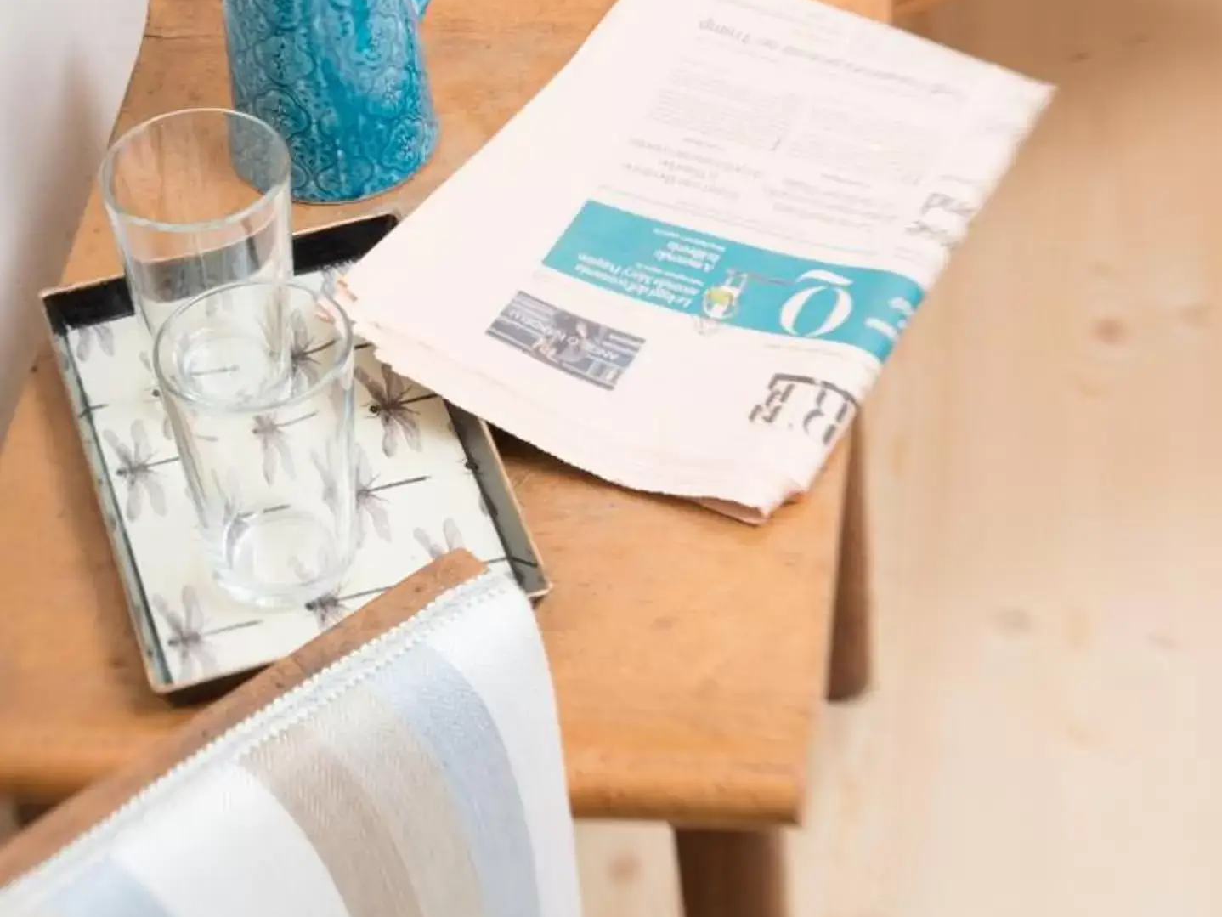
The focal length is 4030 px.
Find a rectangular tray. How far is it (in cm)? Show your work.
Pixel: (159, 520)
Edge pixels: (87, 454), (531, 540)
Size in the image = √((531 - 87)² + (540 - 454)²) = 452 px
Physical size ≈ 19.9 cm
Depth = focal length · physical size / size in the image = 4030 · 19.9 / 452 = 177.4 cm
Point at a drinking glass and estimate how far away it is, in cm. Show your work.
Pixel: (266, 433)
Edge pixels: (246, 280), (289, 604)
Size in the image = √((289 - 246)² + (604 - 280)²) = 327 px
Physical size ≈ 14.2 cm
Depth = focal length · physical size / size in the image = 4030 · 14.2 / 327 = 175.0 cm
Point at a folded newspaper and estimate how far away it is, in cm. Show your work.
Pixel: (699, 234)
Edge pixels: (419, 382), (1021, 76)
Size in the image = √((1021 - 419)² + (382 - 76)²) = 675 px
Physical size ≈ 31.7 cm
Depth = focal length · physical size / size in the image = 4030 · 31.7 / 675 = 189.3 cm
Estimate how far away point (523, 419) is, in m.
1.809
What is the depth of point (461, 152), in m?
1.965
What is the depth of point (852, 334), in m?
1.835
